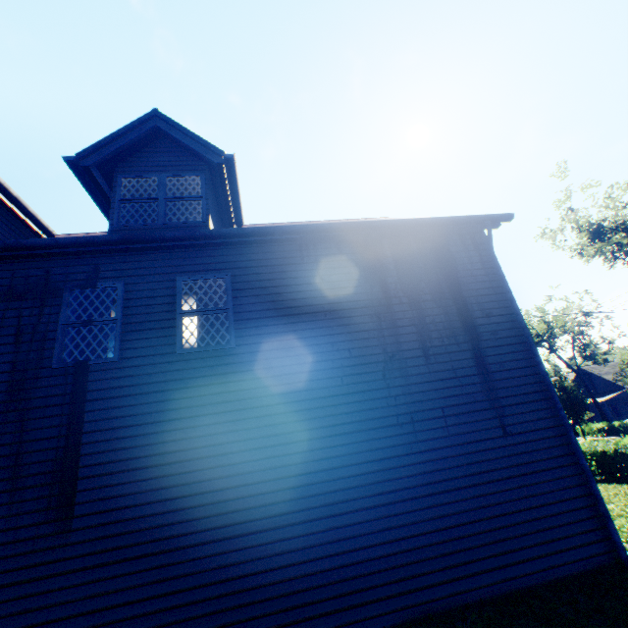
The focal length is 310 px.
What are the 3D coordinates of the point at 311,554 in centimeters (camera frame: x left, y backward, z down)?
(4, -475, 365)

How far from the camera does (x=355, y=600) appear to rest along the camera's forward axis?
4605 mm

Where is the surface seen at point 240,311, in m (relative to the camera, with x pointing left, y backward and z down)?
(1.43, -6.16, -0.05)

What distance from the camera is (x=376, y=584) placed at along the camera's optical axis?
15.4 ft

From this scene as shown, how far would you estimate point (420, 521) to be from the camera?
510 cm

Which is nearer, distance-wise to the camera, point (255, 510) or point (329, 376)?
point (255, 510)

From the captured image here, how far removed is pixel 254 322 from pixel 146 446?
2.72m

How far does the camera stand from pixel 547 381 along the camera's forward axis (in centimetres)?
621

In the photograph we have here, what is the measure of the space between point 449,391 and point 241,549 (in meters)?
4.41

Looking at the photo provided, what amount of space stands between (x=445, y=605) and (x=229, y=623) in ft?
10.4

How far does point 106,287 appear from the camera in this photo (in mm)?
6000

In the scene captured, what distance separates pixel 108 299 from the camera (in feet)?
20.5

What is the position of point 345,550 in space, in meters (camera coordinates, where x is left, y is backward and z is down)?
(-0.49, -4.82, 3.64)

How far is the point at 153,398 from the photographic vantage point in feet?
17.6

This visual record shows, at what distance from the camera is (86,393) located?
5.27 meters

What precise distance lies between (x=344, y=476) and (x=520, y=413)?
361cm

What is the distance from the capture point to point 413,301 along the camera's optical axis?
22.0 ft

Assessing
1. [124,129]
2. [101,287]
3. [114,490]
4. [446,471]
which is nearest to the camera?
[114,490]

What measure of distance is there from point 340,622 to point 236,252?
644 centimetres

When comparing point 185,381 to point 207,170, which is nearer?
point 185,381

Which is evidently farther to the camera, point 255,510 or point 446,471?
point 446,471

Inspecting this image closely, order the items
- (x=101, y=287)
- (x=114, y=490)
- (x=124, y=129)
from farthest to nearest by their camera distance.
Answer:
(x=124, y=129) → (x=101, y=287) → (x=114, y=490)

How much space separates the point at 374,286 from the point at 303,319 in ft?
5.68
